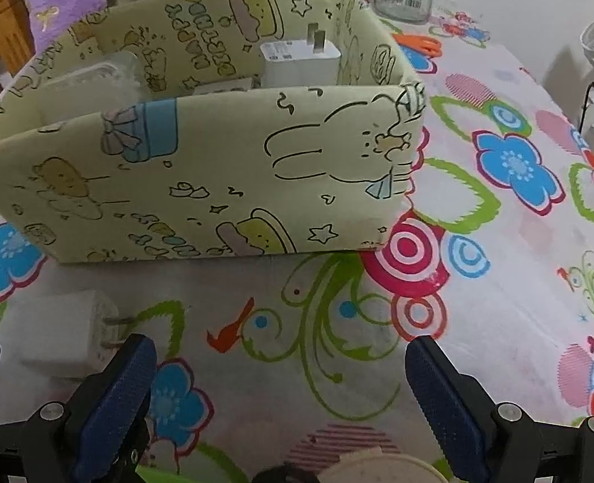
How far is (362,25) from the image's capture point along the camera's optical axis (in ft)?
0.495

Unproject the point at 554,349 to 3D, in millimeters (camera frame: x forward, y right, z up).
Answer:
(147, 143, -59)

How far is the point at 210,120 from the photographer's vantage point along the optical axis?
0.101 metres

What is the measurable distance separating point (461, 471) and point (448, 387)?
25 millimetres

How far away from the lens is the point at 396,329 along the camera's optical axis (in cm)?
16.0

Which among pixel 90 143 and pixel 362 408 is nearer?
pixel 90 143

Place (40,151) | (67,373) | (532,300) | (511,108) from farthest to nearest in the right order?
(511,108)
(532,300)
(67,373)
(40,151)

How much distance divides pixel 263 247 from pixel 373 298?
6.0 cm

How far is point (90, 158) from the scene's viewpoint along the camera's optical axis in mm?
106

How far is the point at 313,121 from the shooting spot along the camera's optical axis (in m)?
0.106

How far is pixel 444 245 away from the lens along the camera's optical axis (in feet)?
0.604

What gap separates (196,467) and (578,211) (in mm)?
293

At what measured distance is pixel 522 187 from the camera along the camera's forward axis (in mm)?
209

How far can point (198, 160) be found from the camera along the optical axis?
11.5 centimetres

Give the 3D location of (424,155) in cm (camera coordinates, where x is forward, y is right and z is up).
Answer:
(22.4, 8.8, 5.9)

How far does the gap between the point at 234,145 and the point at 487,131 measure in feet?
0.741

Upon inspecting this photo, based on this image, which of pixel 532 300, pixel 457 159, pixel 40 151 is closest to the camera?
pixel 40 151

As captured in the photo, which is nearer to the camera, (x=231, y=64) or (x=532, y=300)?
(x=532, y=300)

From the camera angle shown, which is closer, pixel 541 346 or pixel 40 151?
pixel 40 151

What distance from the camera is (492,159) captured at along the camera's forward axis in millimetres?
223

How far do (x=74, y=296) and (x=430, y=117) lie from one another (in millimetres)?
269

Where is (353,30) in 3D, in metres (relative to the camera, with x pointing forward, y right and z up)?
(0.164, 0.032, 0.116)

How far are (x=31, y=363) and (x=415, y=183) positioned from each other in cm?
24.1
